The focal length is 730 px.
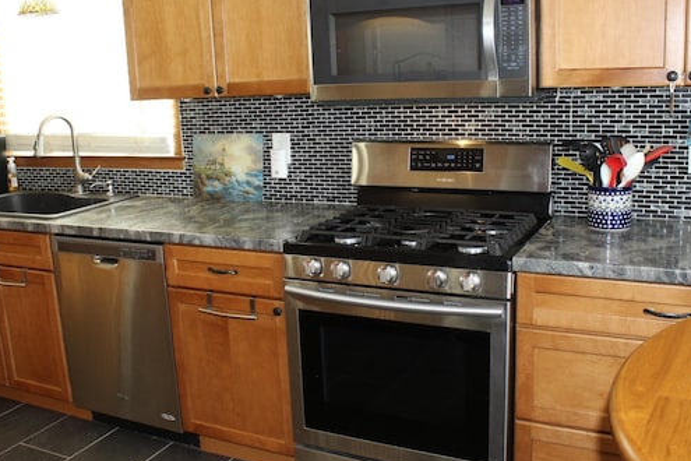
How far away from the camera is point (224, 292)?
2560 mm

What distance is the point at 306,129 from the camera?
119 inches

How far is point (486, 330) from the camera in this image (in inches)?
82.0

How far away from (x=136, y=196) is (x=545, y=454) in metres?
2.24

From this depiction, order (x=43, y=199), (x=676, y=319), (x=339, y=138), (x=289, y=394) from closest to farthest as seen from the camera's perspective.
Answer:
(x=676, y=319)
(x=289, y=394)
(x=339, y=138)
(x=43, y=199)

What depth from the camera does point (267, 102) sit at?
10.2 ft

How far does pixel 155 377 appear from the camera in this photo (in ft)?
9.10

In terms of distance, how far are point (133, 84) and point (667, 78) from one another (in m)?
2.04

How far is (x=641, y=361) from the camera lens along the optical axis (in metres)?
1.16

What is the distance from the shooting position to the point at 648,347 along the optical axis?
4.00ft

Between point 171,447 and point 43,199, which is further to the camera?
point 43,199

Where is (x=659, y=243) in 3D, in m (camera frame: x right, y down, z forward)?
(0.93, 0.04, 2.18)

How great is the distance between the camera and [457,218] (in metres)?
2.51

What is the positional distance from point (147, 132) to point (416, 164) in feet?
4.70

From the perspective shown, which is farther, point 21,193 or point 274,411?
point 21,193

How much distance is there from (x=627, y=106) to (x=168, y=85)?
175 cm

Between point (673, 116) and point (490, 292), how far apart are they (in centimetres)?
94

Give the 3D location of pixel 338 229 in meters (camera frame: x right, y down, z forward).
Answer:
(-0.02, 0.00, 2.41)

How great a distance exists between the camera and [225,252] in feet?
8.27

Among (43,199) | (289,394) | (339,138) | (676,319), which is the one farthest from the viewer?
(43,199)

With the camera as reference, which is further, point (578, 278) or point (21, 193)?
point (21, 193)

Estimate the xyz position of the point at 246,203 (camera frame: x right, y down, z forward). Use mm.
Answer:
(-434, -119, 3169)

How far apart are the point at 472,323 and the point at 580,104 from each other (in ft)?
3.10
